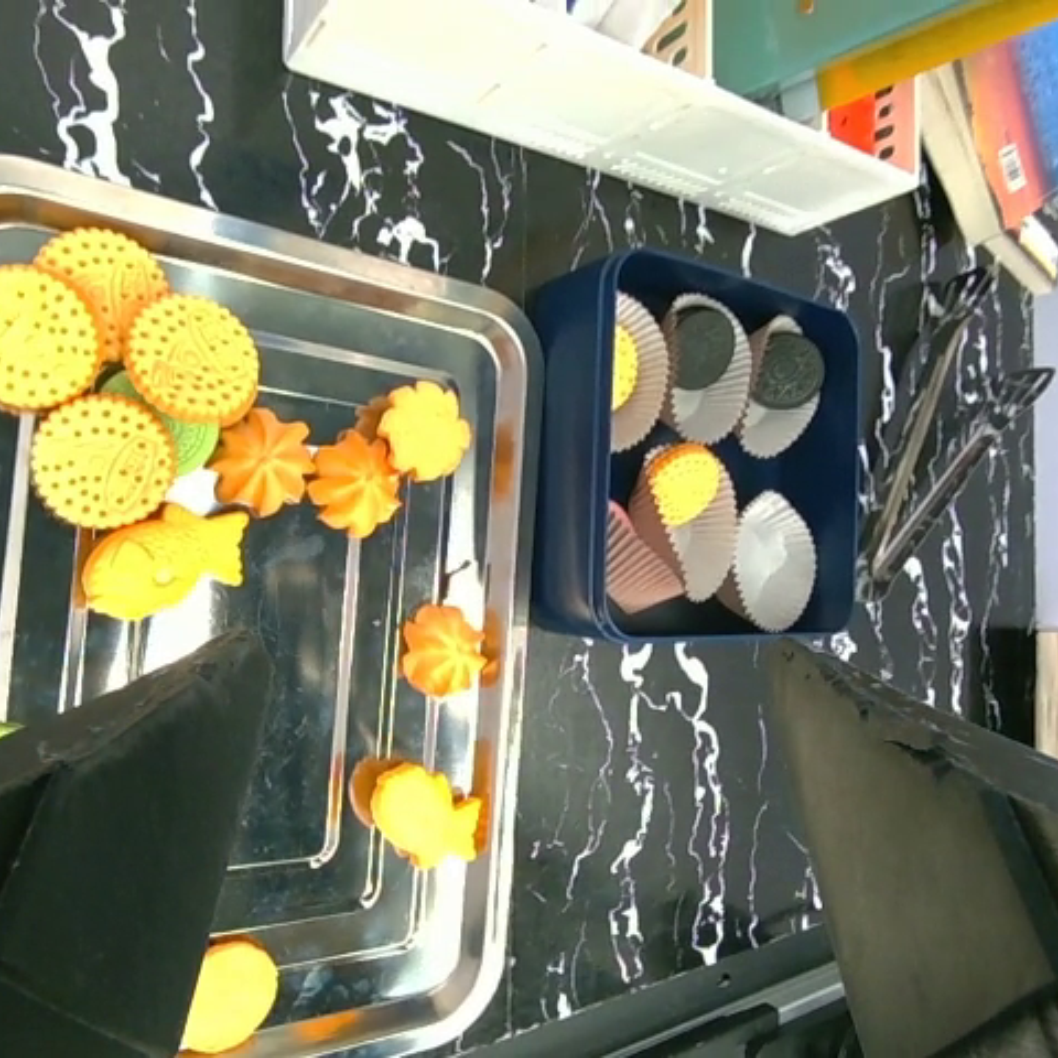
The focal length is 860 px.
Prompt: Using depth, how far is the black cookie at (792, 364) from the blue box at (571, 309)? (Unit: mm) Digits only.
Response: 158

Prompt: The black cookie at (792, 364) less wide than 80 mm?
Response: Yes

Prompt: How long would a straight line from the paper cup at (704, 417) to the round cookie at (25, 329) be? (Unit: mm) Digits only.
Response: 323

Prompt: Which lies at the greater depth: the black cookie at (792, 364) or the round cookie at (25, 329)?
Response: black cookie

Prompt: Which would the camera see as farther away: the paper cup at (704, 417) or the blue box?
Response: paper cup

